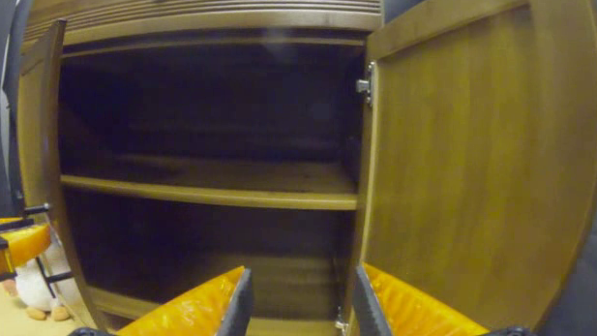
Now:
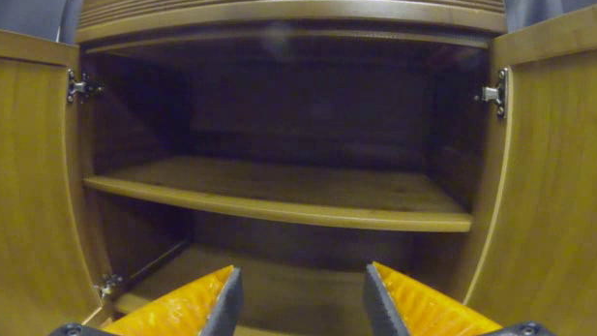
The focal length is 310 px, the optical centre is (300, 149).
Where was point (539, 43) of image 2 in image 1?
[392, 37]
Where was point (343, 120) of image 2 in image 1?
[262, 116]
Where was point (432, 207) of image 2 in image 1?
[329, 189]
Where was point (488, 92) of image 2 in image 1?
[361, 84]
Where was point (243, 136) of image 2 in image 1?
[173, 133]
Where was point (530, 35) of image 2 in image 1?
[388, 30]
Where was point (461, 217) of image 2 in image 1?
[349, 196]
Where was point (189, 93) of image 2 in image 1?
[124, 95]
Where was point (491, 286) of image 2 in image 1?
[374, 256]
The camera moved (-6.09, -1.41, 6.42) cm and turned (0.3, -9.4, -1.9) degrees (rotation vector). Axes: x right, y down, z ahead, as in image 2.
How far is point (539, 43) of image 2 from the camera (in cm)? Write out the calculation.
Match in image 1: (392, 37)
Lens distortion: too large to triangulate
Estimated depth ≈ 18.4 cm
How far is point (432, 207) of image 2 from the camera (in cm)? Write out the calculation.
Match in image 1: (329, 189)
Lens distortion: too large to triangulate
Estimated depth ≈ 36.2 cm
